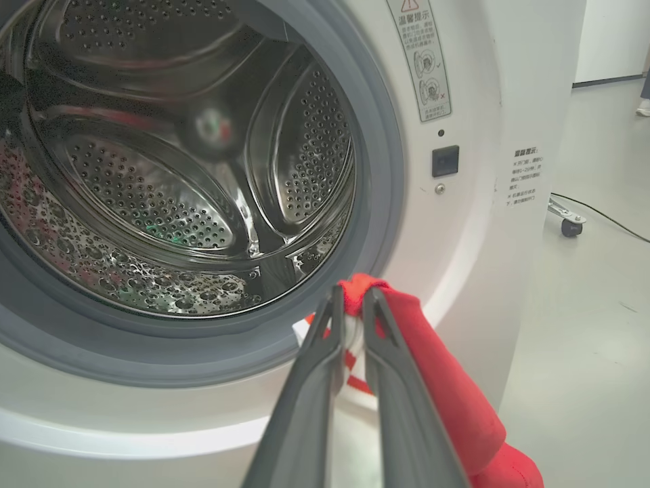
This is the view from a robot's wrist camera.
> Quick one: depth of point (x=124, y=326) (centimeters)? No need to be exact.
30 centimeters
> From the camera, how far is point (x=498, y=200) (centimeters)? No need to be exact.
25 centimeters
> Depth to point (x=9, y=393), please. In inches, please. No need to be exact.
11 inches
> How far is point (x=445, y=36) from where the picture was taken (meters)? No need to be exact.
0.20 meters
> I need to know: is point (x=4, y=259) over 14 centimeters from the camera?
yes
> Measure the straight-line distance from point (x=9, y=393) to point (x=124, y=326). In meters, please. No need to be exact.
0.10 meters
